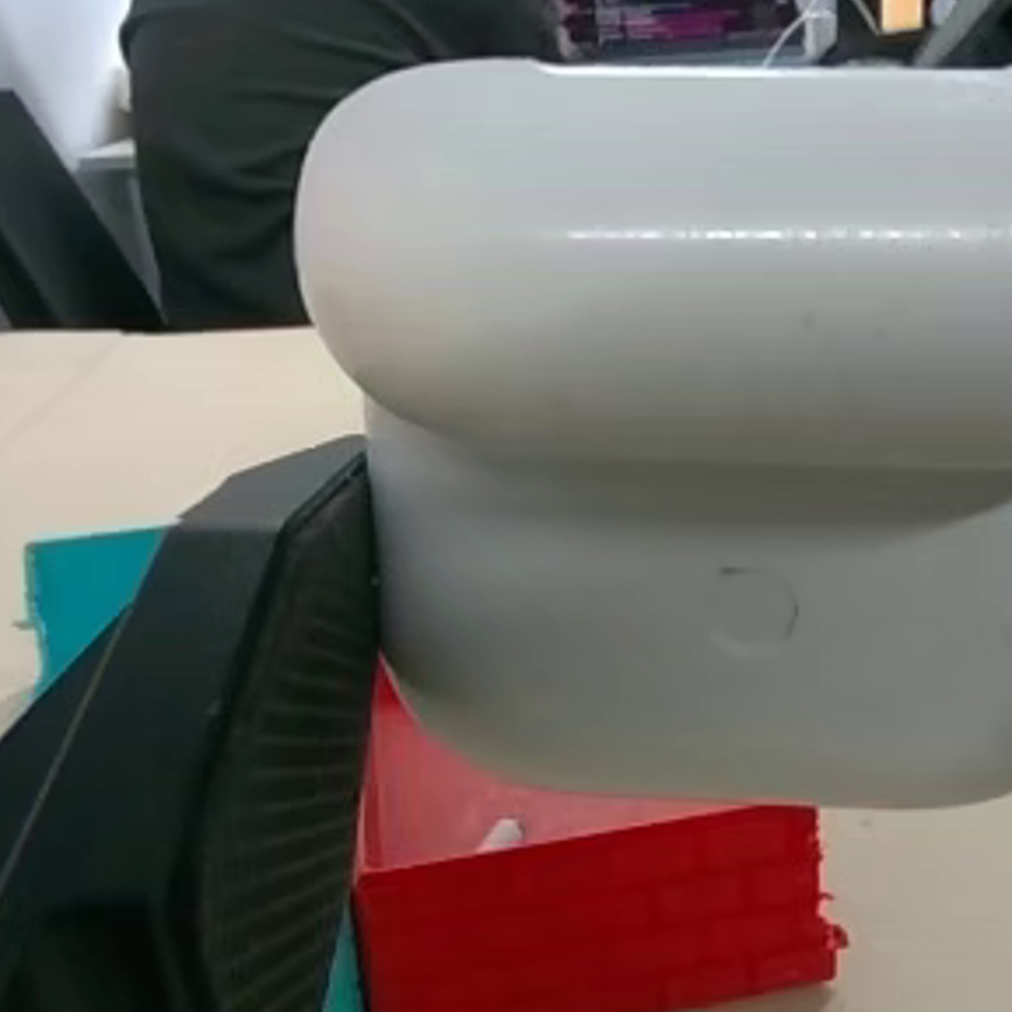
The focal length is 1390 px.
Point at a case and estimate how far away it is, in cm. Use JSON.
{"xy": [775, 428], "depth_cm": 8.1}
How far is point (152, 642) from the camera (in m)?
0.072
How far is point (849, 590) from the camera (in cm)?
8.9
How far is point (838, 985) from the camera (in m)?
0.303
